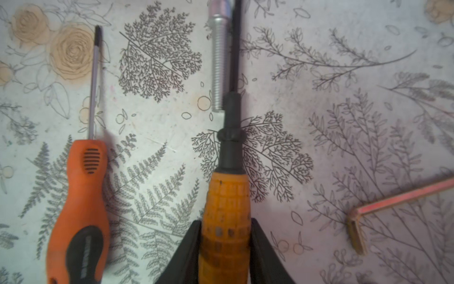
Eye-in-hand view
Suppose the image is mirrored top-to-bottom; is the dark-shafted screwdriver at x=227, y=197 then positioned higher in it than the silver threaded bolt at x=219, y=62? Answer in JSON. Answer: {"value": "yes"}
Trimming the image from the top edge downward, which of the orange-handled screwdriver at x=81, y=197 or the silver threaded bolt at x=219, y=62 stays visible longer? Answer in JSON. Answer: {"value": "the orange-handled screwdriver"}
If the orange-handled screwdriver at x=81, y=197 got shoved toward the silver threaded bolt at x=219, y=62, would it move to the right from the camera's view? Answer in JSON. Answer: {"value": "yes"}
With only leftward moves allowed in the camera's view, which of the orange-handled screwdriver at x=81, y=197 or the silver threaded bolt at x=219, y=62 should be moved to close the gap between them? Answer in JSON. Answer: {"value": "the silver threaded bolt"}
